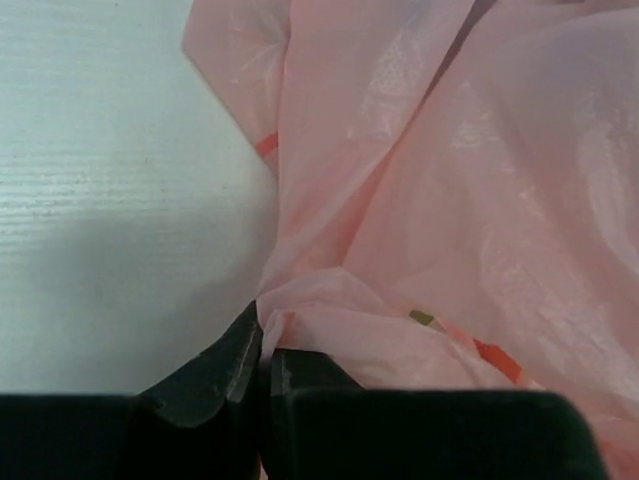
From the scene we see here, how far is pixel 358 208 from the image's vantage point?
15.6 cm

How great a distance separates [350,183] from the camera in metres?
0.154

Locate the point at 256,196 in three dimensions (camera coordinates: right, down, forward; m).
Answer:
(-0.023, -0.016, 0.178)

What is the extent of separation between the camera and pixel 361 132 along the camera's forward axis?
154 mm

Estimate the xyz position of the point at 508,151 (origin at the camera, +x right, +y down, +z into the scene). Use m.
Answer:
(0.056, -0.027, 0.151)

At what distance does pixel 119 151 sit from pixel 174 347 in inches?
2.67

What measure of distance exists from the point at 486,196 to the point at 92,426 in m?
0.137

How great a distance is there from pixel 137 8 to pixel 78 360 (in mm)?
118

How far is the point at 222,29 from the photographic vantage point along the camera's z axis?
6.36 inches

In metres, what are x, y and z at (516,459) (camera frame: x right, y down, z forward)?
(0.013, 0.014, 0.032)

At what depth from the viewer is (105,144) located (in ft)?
0.512

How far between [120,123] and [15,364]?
0.270 feet

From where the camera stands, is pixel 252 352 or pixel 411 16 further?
pixel 411 16

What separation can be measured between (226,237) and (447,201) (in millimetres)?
76

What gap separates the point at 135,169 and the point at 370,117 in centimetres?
7.8

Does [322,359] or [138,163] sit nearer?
[322,359]

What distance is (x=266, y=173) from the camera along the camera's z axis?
0.590ft

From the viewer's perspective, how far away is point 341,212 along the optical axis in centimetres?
15.5

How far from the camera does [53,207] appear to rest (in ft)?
0.486

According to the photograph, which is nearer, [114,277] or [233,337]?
[233,337]

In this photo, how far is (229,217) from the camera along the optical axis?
0.569ft
